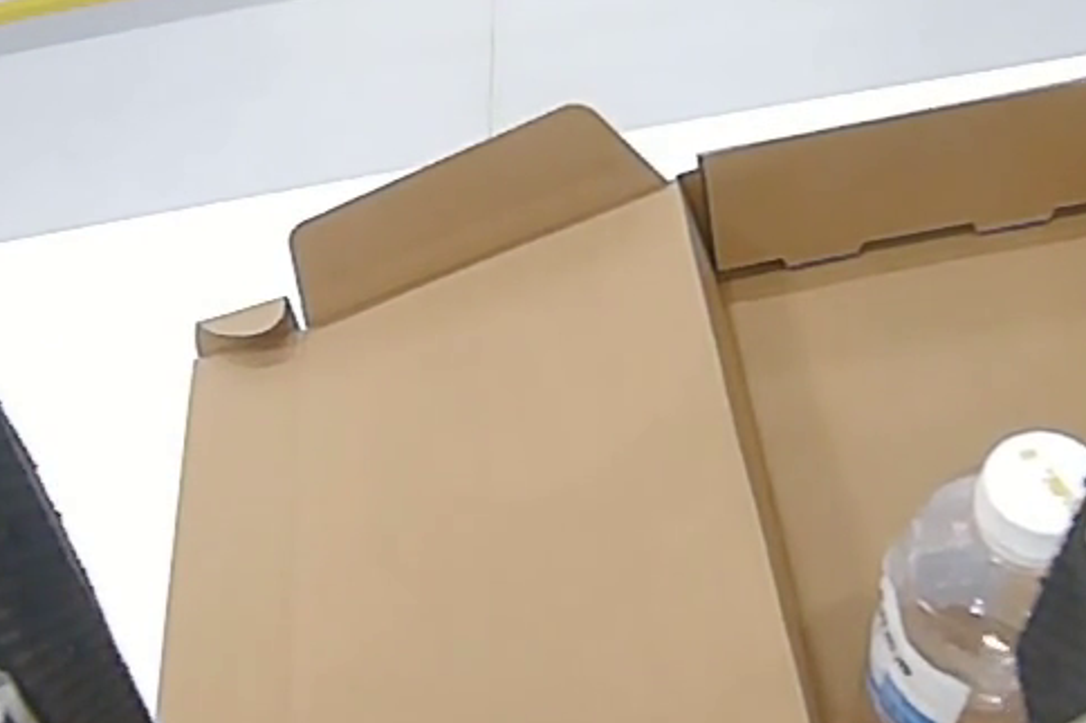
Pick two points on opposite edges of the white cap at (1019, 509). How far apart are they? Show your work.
Real size ≈ 3.5 cm
Endpoints: (999, 560), (1052, 431)
Size in the image = √((1052 - 999)² + (560 - 431)²) = 139 px
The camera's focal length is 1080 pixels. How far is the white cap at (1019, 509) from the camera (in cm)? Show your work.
Depth = focal length · real size / size in the image = 1080 · 3.5 / 139 = 27.2 cm
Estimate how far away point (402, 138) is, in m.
1.88
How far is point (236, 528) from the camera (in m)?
0.50
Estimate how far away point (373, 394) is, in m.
0.51
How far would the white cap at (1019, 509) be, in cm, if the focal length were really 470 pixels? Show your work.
Depth = focal length · real size / size in the image = 470 · 3.5 / 139 = 11.8 cm
